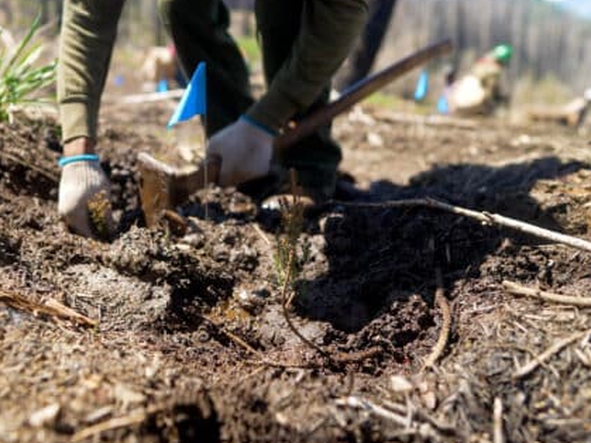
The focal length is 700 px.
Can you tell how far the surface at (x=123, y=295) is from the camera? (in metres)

1.13 metres

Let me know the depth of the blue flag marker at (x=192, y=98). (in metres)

1.38 metres

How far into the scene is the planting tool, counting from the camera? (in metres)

1.45 metres

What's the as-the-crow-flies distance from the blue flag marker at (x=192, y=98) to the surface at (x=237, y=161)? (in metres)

0.18 metres

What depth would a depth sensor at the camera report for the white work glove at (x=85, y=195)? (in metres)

1.33 metres

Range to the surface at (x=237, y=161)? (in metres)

1.46 metres

